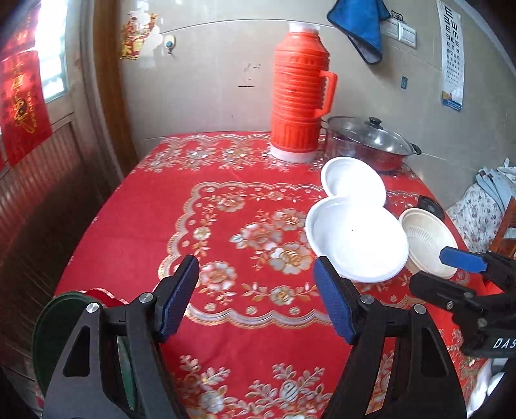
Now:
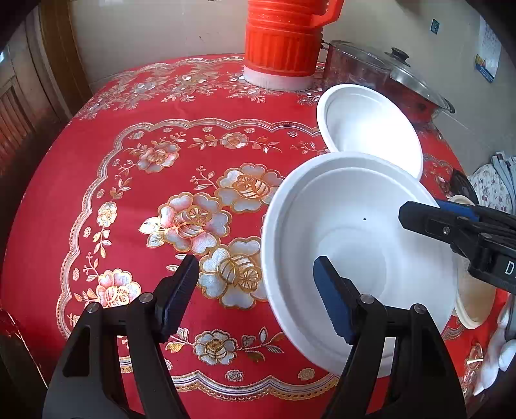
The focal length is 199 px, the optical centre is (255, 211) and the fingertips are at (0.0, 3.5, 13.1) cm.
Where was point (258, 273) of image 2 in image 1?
[300, 257]
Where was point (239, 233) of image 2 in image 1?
[287, 240]
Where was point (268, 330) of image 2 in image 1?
[309, 283]
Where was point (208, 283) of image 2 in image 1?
[275, 263]
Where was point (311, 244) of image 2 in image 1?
[324, 243]
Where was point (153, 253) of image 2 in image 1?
[241, 251]
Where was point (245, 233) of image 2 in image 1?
[291, 240]
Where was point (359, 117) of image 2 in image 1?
[346, 176]
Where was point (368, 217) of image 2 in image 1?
[353, 229]
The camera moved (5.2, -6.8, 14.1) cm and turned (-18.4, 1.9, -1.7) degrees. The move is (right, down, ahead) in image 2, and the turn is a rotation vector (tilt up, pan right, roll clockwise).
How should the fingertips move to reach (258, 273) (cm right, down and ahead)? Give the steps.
Match in image 1: (300, 257)
Lens distortion: small
Corrected for the turn = (300, 257) rotated by (18.4, -1.9, 1.7) degrees = (292, 193)
Disparity in y = 193 - 273 = -80 px
Pixels from centre = 193 - 211 = -18 px
Depth = (focal length · move down - pixels from centre · move ahead) / disparity = (199 · (-6.8) - (-18) · 14.1) / (-80) = (-1353.2 - (-253.8)) / (-80) = -1099.4 / (-80) = 13.7 cm
Right of the camera = (x - centre x) · depth / focal length = (258 - 255) · 13.7 / 199 = 0.2 cm
Down from the camera = (y - centre y) · depth / focal length = (273 - 211) · 13.7 / 199 = 4.3 cm
Offset = (right, down, depth) - fingertips = (0.2, 4.3, 13.7) - (0.0, 3.5, 13.1) = (0.2, 0.8, 0.6) cm
Between the fingers? maybe
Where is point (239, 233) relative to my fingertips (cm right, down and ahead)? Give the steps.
Match in image 1: (287, 240)
Lens distortion: small
Corrected for the turn = (287, 240) rotated by (18.4, -1.9, 1.7) degrees = (280, 176)
Disparity in y = 176 - 233 = -57 px
Pixels from centre = 176 - 211 = -35 px
Depth = (focal length · move down - pixels from centre · move ahead) / disparity = (199 · (-6.8) - (-35) · 14.1) / (-57) = (-1353.2 - (-493.5)) / (-57) = -859.7 / (-57) = 15.1 cm
Right of the camera = (x - centre x) · depth / focal length = (239 - 255) · 15.1 / 199 = -1.2 cm
Down from the camera = (y - centre y) · depth / focal length = (233 - 211) · 15.1 / 199 = 1.7 cm
Offset = (right, down, depth) - fingertips = (-1.2, 1.7, 15.1) - (0.0, 3.5, 13.1) = (-1.2, -1.8, 2.0) cm
Between the fingers? no
